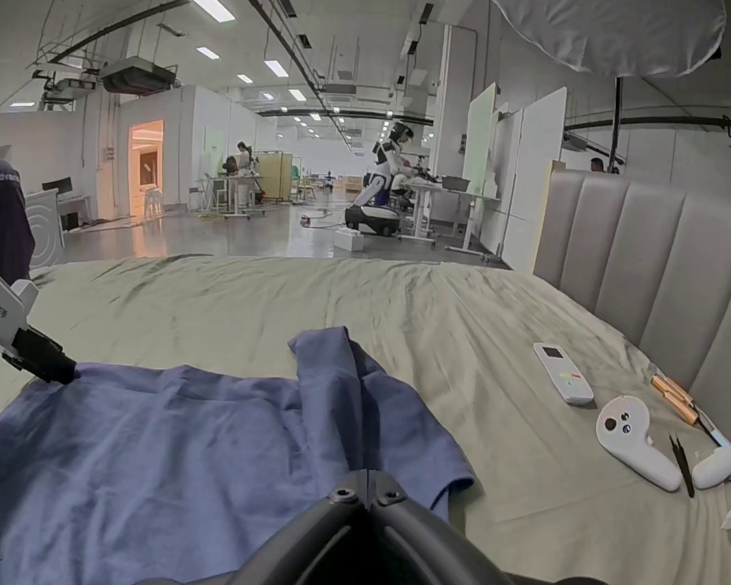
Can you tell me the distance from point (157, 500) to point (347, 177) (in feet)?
22.325

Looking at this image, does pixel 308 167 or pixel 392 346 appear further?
pixel 308 167

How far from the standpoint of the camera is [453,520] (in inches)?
7.28

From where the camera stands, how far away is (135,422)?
0.239 metres

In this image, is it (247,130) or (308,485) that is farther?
(247,130)

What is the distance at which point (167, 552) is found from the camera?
0.432 feet

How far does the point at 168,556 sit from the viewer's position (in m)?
0.129

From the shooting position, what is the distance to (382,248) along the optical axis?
11.076 feet

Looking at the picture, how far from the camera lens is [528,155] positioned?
2.615 metres

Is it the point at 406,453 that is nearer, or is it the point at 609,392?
the point at 406,453

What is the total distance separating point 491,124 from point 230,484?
4.058 metres

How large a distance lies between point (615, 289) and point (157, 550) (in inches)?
32.64

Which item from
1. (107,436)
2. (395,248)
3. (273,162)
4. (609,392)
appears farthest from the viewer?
(273,162)

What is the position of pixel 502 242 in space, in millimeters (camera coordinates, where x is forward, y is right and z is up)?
(3226, 1502, 585)

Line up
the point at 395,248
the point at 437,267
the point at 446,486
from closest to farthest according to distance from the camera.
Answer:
the point at 446,486 → the point at 437,267 → the point at 395,248

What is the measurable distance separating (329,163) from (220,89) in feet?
11.516

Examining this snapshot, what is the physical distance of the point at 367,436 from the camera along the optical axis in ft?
0.819

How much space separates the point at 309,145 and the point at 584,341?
7171mm

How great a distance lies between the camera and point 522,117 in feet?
8.985

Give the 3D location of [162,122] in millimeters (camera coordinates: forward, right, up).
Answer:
(5465, -4488, 4010)

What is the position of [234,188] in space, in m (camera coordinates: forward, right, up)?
(5.459, -2.465, 2.041)

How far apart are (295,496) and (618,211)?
78.4cm

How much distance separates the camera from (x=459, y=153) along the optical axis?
16.997ft
